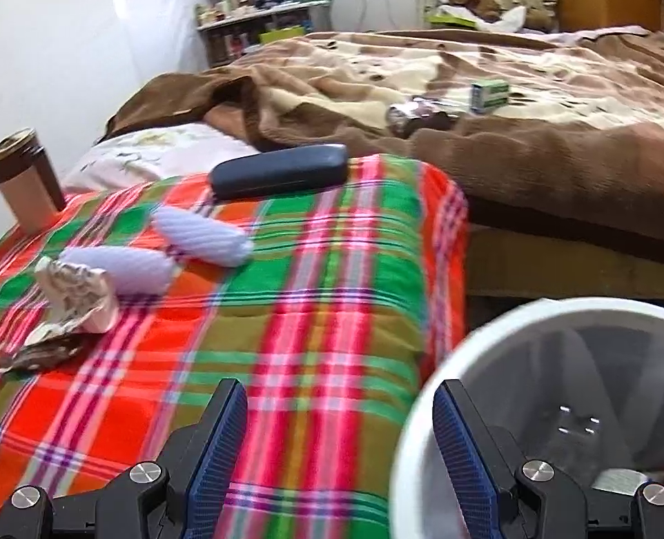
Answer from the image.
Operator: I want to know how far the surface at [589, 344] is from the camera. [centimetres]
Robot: 23.4 cm
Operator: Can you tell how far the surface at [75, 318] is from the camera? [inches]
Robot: 11.1 in
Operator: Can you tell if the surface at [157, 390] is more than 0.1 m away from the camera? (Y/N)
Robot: Y
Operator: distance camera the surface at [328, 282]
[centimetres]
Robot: 28.6 cm
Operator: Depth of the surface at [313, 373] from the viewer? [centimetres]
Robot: 22.6 cm
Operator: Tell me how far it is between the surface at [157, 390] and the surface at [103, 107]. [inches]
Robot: 68.6 in
